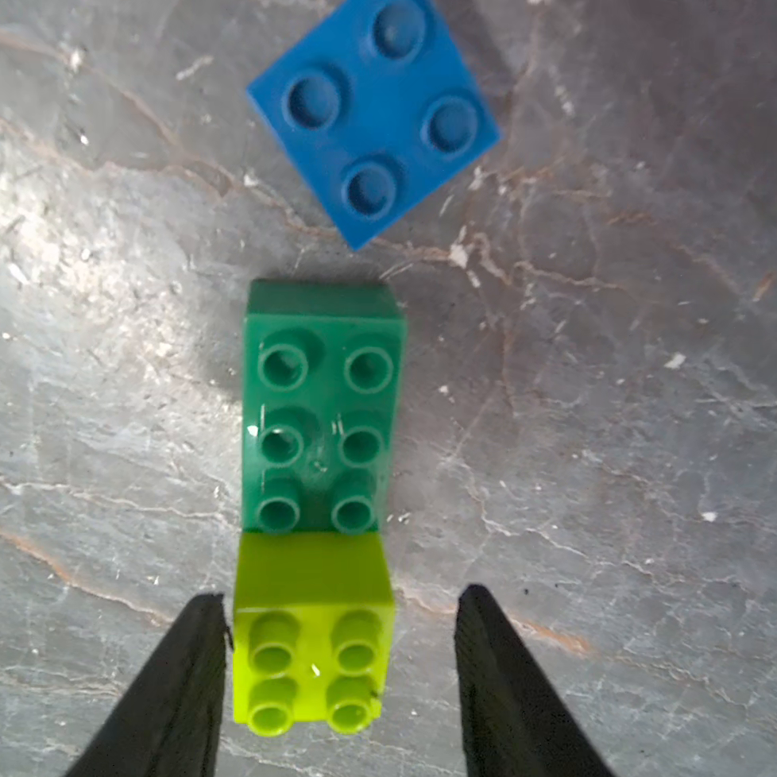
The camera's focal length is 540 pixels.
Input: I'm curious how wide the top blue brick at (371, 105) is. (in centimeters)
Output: 3.1 cm.
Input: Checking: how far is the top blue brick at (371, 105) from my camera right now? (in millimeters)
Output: 87 mm.
